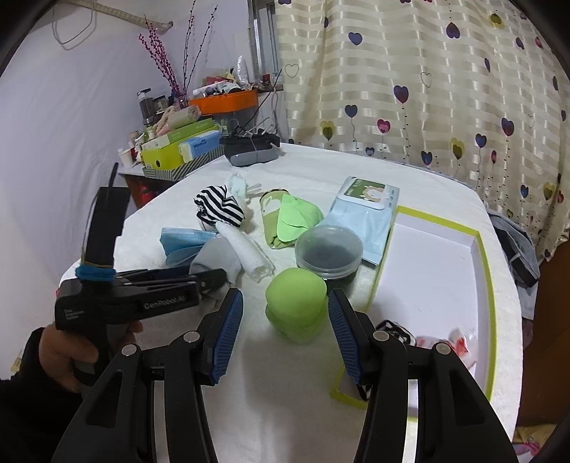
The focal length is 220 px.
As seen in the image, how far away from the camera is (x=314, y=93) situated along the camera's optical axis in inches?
24.19

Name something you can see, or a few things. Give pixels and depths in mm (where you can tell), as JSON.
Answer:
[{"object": "grey headset", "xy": [249, 154], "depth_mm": 537}, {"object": "striped cloth", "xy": [395, 329]}, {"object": "clear-lidded dark jar", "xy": [327, 250]}, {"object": "wipes pack", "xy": [363, 211], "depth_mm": 249}, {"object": "grey cloth", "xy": [216, 259], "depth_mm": 241}, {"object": "green jar", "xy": [296, 307], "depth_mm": 168}]

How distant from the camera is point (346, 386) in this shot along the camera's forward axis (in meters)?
0.146

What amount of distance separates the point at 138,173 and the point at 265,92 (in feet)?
2.145

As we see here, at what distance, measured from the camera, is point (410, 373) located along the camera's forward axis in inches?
2.42

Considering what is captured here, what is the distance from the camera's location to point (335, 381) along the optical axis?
0.162 meters

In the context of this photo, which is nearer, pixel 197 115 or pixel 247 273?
pixel 247 273

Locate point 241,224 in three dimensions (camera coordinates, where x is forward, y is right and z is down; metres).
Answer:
(0.356, -0.069, -0.024)

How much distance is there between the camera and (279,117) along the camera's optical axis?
831 millimetres

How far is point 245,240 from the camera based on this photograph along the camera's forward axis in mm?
271

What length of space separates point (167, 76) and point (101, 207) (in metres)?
1.104

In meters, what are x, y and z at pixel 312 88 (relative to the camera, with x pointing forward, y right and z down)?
(0.599, 0.095, -0.501)

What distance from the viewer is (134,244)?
0.344 m

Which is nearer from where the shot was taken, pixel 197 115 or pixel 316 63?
pixel 316 63

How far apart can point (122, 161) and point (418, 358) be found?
1.295 m

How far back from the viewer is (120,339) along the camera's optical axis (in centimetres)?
12.4

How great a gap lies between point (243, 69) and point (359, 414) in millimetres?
1103

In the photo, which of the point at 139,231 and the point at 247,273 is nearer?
the point at 247,273
